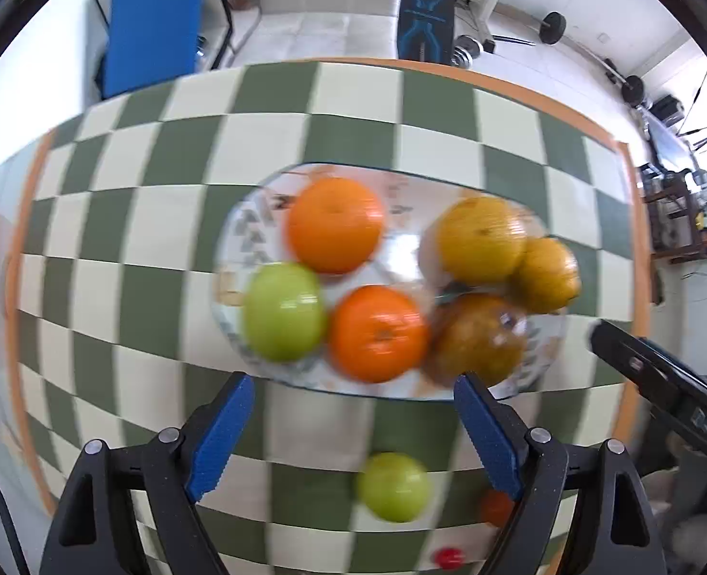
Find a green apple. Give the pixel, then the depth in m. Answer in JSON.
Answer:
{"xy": [284, 311], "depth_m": 0.159}

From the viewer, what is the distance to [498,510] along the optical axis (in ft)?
0.585

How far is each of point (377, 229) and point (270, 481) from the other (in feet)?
0.725

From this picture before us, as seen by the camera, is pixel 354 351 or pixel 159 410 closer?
pixel 354 351

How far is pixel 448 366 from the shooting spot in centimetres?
17.1

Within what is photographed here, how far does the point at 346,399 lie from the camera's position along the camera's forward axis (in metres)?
0.215

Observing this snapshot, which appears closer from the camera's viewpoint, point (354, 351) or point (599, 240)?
point (354, 351)

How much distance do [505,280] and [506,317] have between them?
0.048 meters

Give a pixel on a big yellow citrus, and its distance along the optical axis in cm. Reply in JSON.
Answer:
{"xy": [480, 239], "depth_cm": 16.3}

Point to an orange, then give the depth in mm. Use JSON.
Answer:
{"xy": [335, 224], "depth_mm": 164}

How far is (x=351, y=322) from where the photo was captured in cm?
16.6

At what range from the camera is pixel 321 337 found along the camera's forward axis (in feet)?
0.562

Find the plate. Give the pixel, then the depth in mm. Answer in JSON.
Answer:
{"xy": [399, 250], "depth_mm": 216}

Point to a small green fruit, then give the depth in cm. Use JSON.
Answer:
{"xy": [394, 487], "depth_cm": 16.9}

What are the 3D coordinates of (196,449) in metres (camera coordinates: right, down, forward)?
(-0.046, 0.047, 0.067)

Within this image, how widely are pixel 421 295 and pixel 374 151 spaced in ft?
0.412

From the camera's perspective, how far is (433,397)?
0.626ft

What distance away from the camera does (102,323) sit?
0.674 ft

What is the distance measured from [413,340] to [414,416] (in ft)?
0.291

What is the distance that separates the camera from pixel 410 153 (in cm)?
23.0

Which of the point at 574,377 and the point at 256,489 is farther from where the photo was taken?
the point at 574,377

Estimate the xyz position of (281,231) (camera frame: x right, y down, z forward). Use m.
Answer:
(-0.053, -0.041, 0.210)
